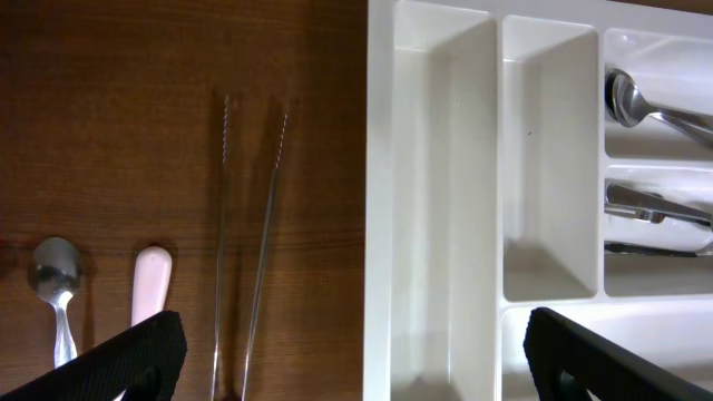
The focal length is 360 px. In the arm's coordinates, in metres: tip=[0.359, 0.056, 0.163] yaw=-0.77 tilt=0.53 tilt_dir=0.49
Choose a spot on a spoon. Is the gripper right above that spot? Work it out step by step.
Spoon: pixel (56, 273)
Spot straight below the gripper: (313, 257)
Gap right in the image ≈ -0.164 m
Gap up in the image ≈ -0.009 m
Image right, in the arm's axes = (cos(yaw), sin(yaw)) = (cos(-0.77), sin(-0.77)) = (0.718, -0.696)
Image up, in the arm's axes = (-sin(yaw), cos(yaw)) = (0.696, 0.718)
Move = gap right × image right + gap up × image up = -0.164 × (0.718, -0.696) + (-0.009) × (0.696, 0.718) = (-0.124, 0.108) m
New position = tip + move = (0.359, 0.056) + (-0.124, 0.108) = (0.235, 0.164) m
Length of the move = √((-0.124)² + 0.108²) = 0.164 m
Lined up (within 0.02 m)? 0.164 ≥ 0.02, so no
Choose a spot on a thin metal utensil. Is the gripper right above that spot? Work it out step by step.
Thin metal utensil: pixel (275, 170)
Spot straight below the gripper: (313, 257)
Gap right in the image ≈ -0.029 m
Gap up in the image ≈ 0.063 m
Image right, in the arm's axes = (cos(yaw), sin(yaw)) = (cos(-0.77), sin(-0.77)) = (0.718, -0.696)
Image up, in the arm's axes = (-sin(yaw), cos(yaw)) = (0.696, 0.718)
Move = gap right × image right + gap up × image up = -0.029 × (0.718, -0.696) + 0.063 × (0.696, 0.718) = (0.023, 0.065) m
New position = tip + move = (0.359, 0.056) + (0.023, 0.065) = (0.382, 0.121) m
Length of the move = √(0.023² + 0.065²) = 0.069 m
Lined up (within 0.02 m)? 0.069 ≥ 0.02, so no
